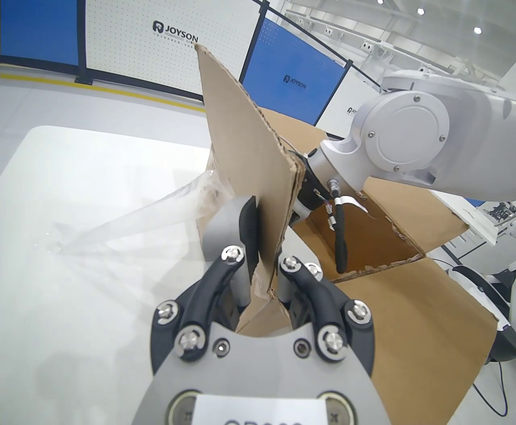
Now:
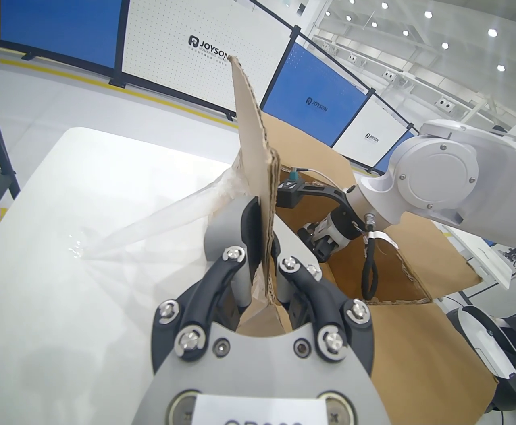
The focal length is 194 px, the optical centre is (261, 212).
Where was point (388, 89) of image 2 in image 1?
[367, 60]
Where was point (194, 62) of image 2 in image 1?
[161, 48]
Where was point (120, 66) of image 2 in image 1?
[84, 62]
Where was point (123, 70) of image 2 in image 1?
[88, 66]
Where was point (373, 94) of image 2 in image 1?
[351, 66]
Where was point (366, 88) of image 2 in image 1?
[344, 61]
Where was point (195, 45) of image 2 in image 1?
[160, 30]
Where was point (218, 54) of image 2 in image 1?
[185, 37]
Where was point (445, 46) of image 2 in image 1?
[420, 11]
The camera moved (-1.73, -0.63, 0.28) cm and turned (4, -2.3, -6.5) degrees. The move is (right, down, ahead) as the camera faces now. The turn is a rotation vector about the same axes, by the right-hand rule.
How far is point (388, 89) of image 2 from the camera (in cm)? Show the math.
Match in image 1: (367, 60)
Lens distortion: too large to triangulate
Depth: about 435.4 cm
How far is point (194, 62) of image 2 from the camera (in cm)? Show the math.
Match in image 1: (161, 48)
Lens distortion: too large to triangulate
Depth: about 186.7 cm
